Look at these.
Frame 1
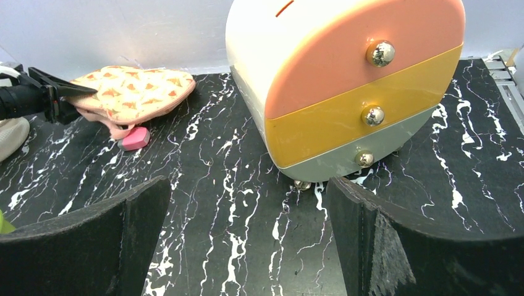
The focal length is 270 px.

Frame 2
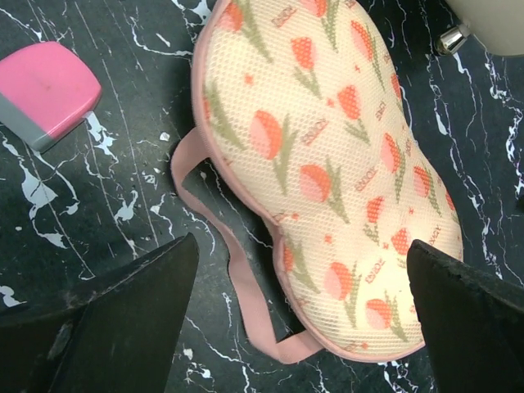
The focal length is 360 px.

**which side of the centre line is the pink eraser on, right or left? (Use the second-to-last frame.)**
Left

